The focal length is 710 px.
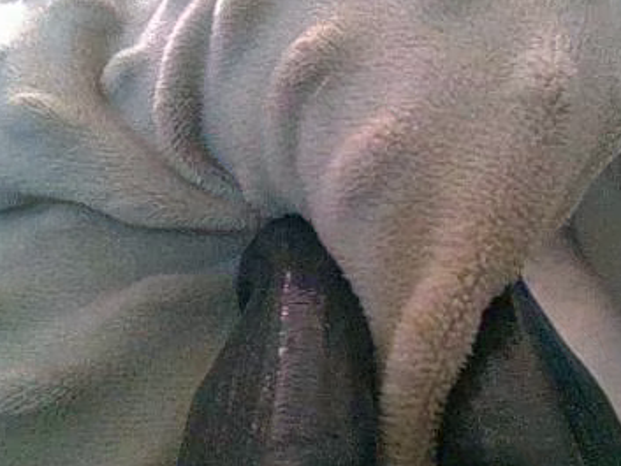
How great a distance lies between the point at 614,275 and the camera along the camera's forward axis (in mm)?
906

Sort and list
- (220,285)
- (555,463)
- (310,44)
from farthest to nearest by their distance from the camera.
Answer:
(220,285) > (310,44) > (555,463)

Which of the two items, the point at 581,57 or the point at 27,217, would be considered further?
the point at 27,217

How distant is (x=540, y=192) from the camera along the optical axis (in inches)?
2.59

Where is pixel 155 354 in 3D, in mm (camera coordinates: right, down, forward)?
(-21, 16, 97)

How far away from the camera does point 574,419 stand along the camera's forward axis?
62mm

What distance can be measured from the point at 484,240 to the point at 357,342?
15 mm

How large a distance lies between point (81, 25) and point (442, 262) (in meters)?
0.082

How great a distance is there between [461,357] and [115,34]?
8.4cm

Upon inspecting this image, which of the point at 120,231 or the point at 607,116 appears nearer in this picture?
the point at 607,116

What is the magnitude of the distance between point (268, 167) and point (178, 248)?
2.5 centimetres

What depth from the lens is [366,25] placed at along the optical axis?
79 mm

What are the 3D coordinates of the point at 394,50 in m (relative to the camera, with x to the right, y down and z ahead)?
(0.009, -0.019, 0.074)

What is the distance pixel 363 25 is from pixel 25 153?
5.8 cm

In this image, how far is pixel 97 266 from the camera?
10.5 centimetres

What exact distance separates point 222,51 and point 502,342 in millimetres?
51

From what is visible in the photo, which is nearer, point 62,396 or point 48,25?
point 62,396

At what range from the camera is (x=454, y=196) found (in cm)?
6.5

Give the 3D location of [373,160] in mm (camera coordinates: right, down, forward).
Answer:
(6, -7, 68)

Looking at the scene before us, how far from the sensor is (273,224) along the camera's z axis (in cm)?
8.7

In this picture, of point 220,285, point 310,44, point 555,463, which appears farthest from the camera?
point 220,285

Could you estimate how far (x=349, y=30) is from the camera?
7.9cm

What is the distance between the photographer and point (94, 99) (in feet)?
0.364
